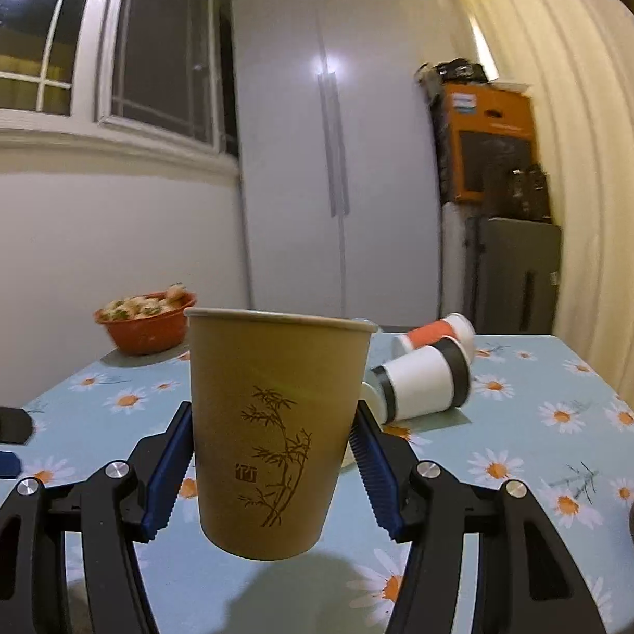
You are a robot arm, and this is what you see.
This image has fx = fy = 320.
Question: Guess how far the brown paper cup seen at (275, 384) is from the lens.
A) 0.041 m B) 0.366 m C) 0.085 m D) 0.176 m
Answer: C

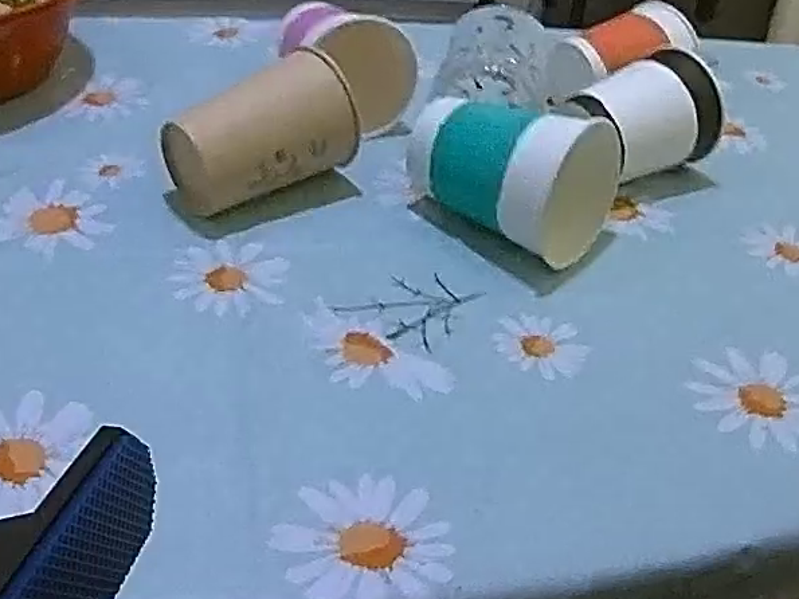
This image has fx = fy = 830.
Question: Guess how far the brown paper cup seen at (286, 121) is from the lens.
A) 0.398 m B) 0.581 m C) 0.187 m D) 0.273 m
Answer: A

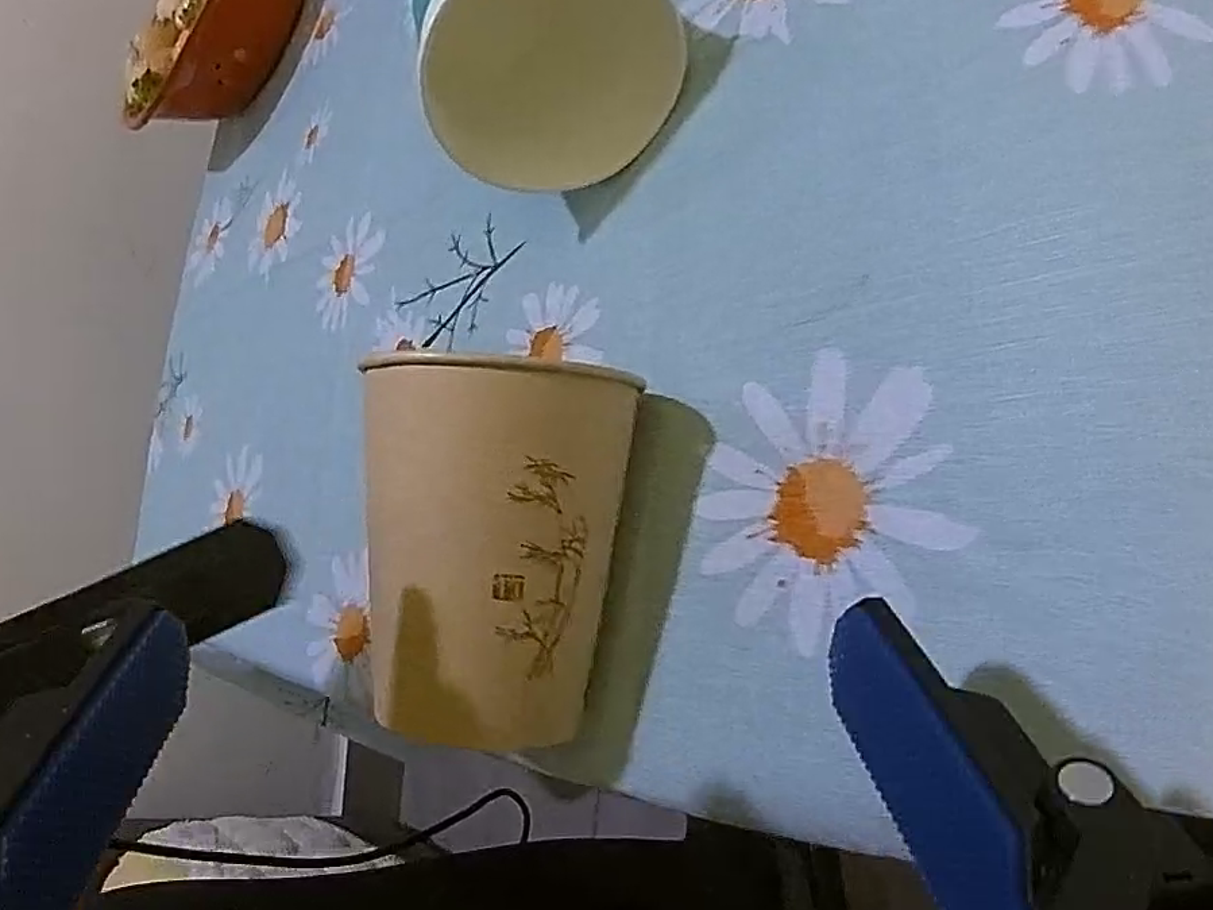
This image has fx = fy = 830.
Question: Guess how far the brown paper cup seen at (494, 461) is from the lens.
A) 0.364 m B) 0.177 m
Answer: B

